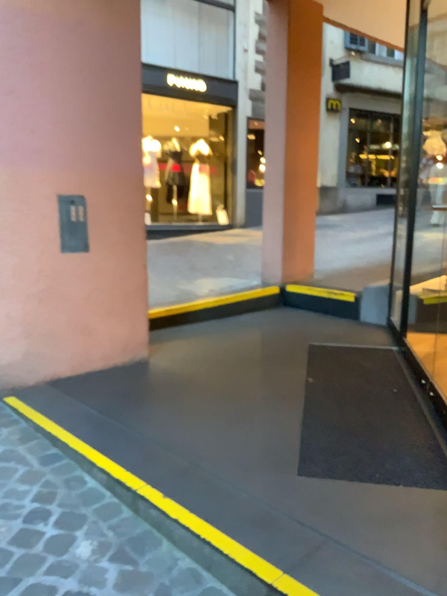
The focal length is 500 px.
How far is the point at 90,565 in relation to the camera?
4.79ft

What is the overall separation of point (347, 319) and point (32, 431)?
2.77 m

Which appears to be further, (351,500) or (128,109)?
(128,109)

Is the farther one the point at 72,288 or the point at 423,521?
the point at 72,288

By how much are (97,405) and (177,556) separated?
1.06m

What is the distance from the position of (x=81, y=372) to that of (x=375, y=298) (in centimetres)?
261

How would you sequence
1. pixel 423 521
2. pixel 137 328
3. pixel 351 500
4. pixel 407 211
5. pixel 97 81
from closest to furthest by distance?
pixel 423 521 < pixel 351 500 < pixel 97 81 < pixel 137 328 < pixel 407 211

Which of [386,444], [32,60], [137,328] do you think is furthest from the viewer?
[137,328]

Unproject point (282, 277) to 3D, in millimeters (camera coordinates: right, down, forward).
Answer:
(591, -144, 4992)

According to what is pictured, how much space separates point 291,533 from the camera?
4.74ft

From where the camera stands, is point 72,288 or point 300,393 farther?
point 72,288

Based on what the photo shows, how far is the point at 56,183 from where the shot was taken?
2.62 metres

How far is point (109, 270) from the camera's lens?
2885 millimetres

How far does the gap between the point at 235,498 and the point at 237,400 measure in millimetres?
842

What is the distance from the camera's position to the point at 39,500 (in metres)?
1.75

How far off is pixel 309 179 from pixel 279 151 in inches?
15.9

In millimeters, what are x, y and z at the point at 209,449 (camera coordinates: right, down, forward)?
(-51, 618, 1957)

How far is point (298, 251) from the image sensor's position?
16.4ft

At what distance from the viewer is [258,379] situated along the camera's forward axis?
275 centimetres

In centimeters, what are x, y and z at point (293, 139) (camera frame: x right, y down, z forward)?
(68, -146, 482)

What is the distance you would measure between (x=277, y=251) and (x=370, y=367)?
2.22m

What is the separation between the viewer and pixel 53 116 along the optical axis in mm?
2568

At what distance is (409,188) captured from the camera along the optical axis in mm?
3301
